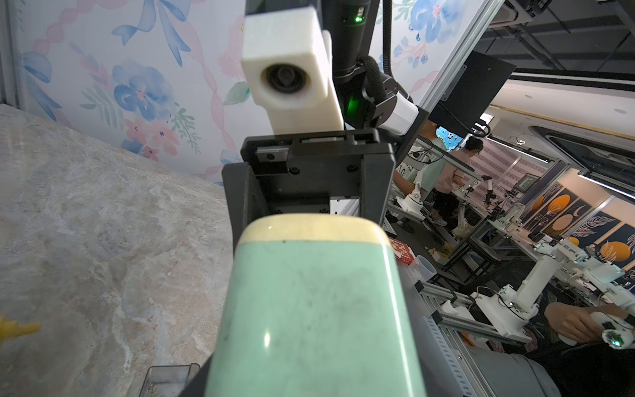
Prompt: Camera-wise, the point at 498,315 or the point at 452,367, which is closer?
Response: the point at 452,367

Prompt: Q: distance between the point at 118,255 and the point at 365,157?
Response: 46.4 cm

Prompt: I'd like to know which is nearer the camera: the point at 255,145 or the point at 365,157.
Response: the point at 365,157

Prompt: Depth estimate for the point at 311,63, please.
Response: 8.7 cm

